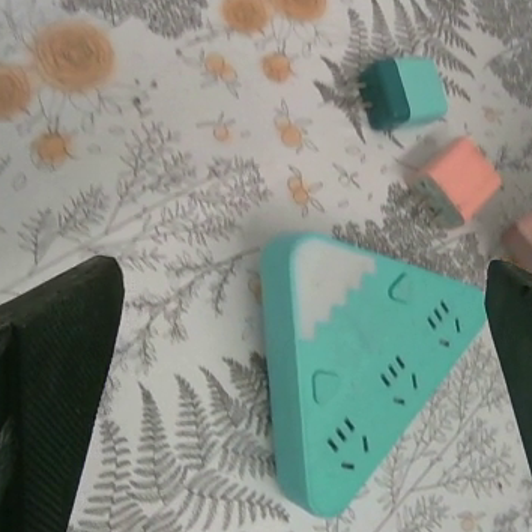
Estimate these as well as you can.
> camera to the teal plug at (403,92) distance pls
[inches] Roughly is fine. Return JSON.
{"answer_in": 14}
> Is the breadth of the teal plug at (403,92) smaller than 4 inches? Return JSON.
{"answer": true}
